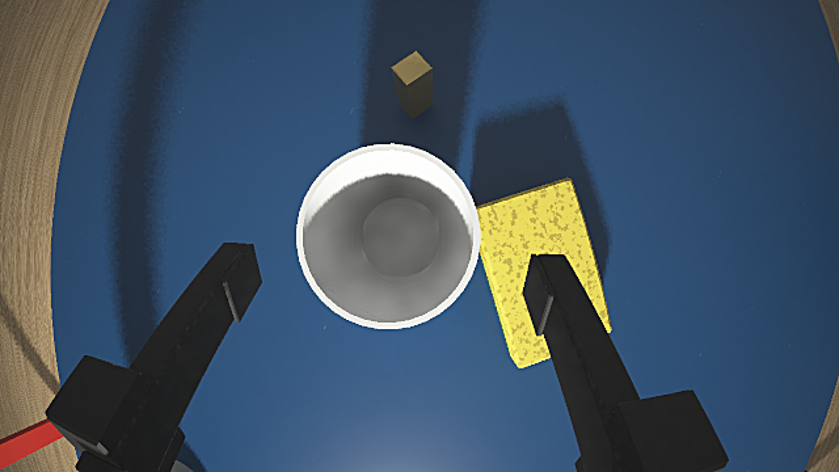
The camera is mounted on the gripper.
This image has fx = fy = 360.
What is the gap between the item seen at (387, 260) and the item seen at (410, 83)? 4 centimetres
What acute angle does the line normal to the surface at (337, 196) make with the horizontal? 9°
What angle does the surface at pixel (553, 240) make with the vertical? 90°
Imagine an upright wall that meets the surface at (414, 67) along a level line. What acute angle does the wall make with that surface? 89°
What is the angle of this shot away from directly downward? 2°
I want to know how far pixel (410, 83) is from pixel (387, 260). 11 centimetres
